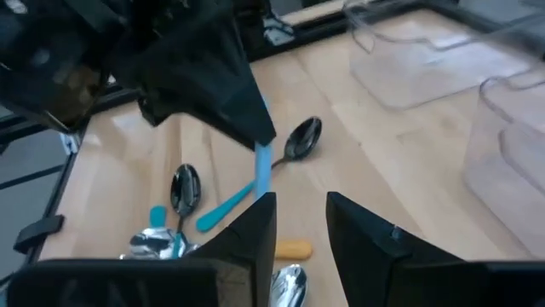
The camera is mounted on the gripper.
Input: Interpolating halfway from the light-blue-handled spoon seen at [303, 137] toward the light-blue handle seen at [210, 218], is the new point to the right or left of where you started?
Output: Left.
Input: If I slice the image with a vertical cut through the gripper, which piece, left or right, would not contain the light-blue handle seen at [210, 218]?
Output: Right.
